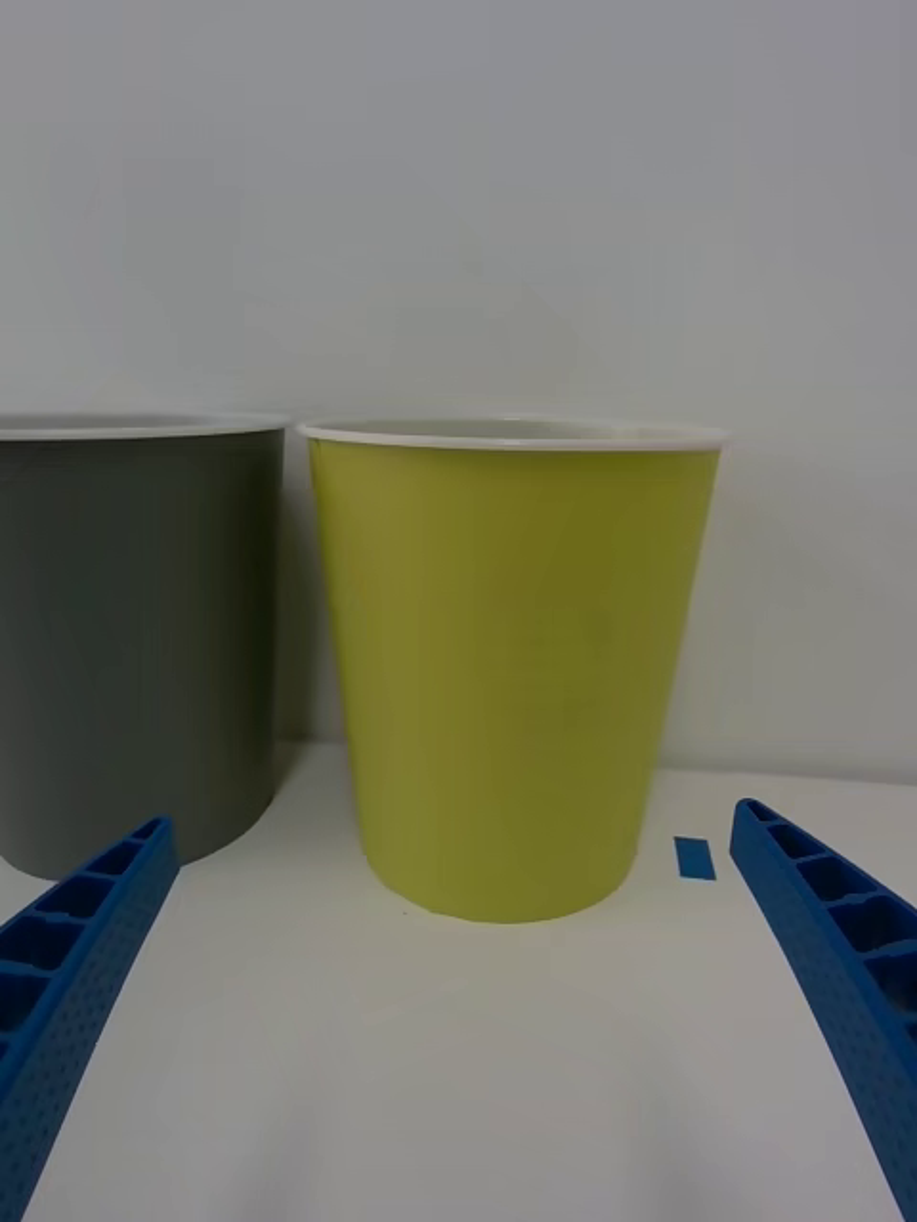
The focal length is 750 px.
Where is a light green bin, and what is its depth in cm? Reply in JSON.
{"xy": [512, 669], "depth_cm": 31.4}
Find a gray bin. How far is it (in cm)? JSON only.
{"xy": [134, 642], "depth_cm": 34.7}
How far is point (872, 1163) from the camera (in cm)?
25.4
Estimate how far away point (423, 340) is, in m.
0.438
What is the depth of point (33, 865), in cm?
38.8
